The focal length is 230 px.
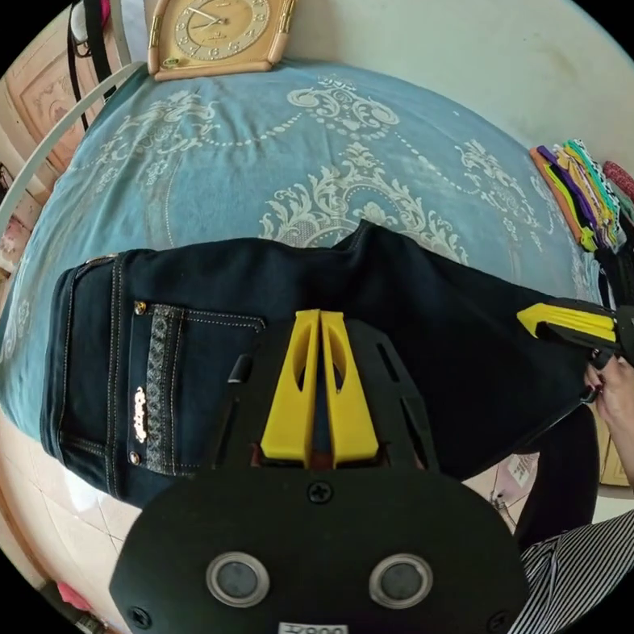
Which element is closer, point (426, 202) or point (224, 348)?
point (224, 348)

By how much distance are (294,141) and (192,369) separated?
1.578 feet

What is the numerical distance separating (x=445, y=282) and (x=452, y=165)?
0.42 metres

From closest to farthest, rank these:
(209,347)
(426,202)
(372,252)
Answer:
(209,347)
(372,252)
(426,202)

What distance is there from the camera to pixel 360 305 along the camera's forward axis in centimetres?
28.9

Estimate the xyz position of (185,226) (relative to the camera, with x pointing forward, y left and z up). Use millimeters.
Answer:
(325, 218, 151)

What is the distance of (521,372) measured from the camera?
0.32 meters

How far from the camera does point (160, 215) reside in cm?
32.3

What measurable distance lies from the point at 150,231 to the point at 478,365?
59.2 centimetres

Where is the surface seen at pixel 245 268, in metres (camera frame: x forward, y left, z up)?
(0.251, 0.082, 0.056)

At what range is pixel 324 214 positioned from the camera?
36.3cm

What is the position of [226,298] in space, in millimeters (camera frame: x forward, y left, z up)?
(245, 103, 22)

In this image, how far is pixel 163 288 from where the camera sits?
0.765ft

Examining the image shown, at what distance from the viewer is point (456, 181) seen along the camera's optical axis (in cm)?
45.7

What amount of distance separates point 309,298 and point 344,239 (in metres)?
0.14

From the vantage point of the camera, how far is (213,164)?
36.5 centimetres

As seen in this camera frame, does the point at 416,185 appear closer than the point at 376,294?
No

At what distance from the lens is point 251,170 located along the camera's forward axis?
1.211 ft

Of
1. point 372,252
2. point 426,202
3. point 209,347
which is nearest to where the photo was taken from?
point 209,347

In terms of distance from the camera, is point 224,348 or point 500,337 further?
point 500,337

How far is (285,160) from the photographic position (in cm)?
38.6

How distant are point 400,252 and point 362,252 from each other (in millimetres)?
69

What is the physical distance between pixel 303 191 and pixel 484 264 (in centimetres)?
39.7
